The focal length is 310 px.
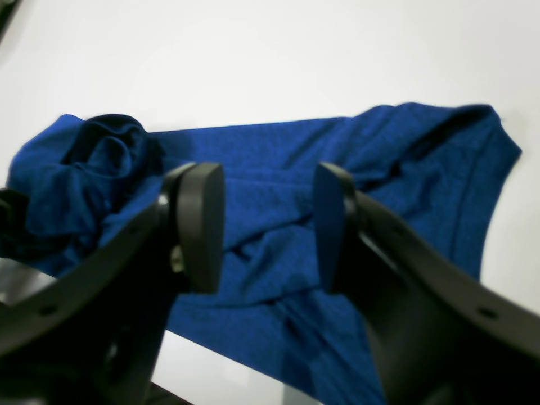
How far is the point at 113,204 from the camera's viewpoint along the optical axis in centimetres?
29.9

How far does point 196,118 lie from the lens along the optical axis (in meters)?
0.293

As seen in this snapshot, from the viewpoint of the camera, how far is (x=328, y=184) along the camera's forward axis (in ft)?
0.323

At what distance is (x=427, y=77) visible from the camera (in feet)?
0.675

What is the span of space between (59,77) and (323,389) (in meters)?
0.489

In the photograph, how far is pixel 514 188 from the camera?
0.557 ft

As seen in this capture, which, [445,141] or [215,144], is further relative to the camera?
[215,144]

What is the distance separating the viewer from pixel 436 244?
16.8 cm

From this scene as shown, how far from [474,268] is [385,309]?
12.0 centimetres

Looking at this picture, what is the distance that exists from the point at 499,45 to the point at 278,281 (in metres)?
0.210

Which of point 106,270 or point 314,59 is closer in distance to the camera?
point 106,270

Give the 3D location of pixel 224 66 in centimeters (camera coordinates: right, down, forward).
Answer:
(-4.3, -12.9, 29.4)

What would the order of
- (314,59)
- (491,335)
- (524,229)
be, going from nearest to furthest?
(491,335) → (524,229) → (314,59)

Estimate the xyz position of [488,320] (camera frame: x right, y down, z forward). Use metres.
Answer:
(0.036, 0.020, 0.050)

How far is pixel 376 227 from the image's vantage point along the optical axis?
79 mm

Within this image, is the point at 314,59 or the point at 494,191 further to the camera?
the point at 314,59

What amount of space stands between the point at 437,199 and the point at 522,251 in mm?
52

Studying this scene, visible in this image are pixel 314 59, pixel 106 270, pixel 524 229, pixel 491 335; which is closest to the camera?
pixel 491 335

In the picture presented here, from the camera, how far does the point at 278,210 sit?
21.3 centimetres

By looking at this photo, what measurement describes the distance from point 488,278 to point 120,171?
0.296 m

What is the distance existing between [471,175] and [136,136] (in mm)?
267

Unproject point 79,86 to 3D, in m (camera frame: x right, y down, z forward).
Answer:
(-0.240, -0.146, 0.398)

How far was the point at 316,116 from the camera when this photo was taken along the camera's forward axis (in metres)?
0.235
